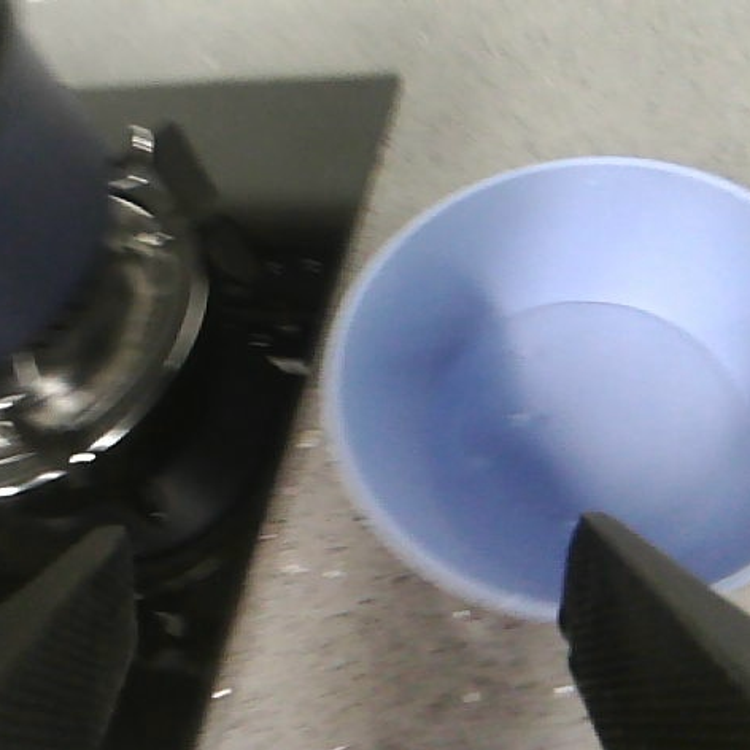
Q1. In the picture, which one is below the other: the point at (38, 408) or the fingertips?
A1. the fingertips

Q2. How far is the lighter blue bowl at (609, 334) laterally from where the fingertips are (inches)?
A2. right: 3.7 inches

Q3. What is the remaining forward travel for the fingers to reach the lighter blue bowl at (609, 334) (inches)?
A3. roughly 6.6 inches

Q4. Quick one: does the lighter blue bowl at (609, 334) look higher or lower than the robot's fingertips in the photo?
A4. higher

